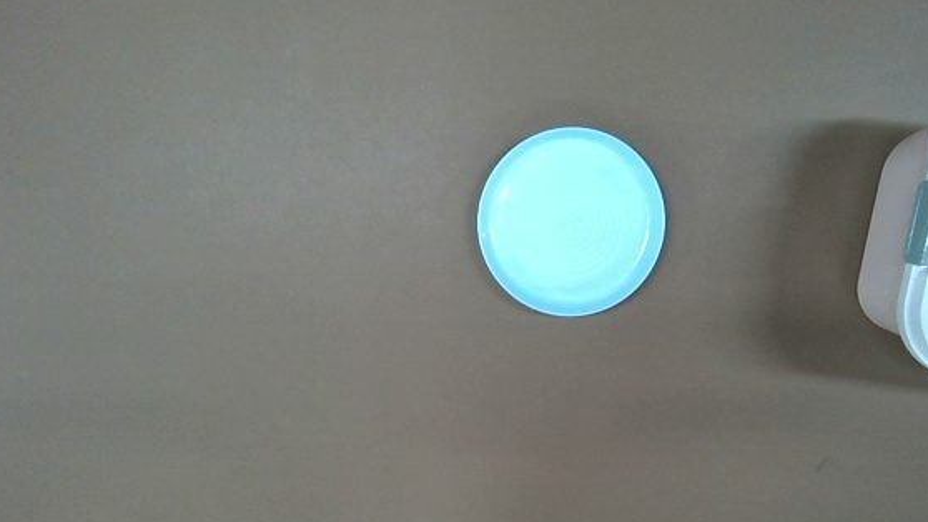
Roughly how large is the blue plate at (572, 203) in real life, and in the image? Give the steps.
Actual size: about 18.4 cm
Opposite edges: (571, 128), (571, 315)
Size in pixels = 315 - 128 = 187 px
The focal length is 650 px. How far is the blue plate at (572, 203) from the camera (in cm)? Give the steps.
Distance from the camera = focal length * actual size / size in pixels = 650 * 18.4 / 187 = 64.0 cm
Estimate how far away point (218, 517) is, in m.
0.73
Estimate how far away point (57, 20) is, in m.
0.65
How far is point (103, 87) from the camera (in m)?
0.66
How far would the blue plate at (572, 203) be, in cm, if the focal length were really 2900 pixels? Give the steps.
Distance from the camera = focal length * actual size / size in pixels = 2900 * 18.4 / 187 = 285.3 cm
